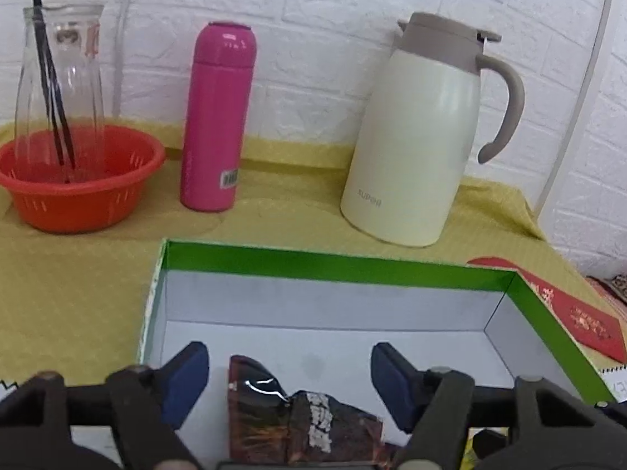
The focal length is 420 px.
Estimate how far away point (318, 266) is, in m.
0.281
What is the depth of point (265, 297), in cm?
28.7
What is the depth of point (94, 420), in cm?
8.4
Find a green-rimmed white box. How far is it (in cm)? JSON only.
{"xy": [342, 265], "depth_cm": 28.3}
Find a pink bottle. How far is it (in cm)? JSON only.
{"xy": [217, 116], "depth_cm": 39.4}
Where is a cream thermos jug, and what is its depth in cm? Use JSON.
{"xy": [420, 130], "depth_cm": 40.9}
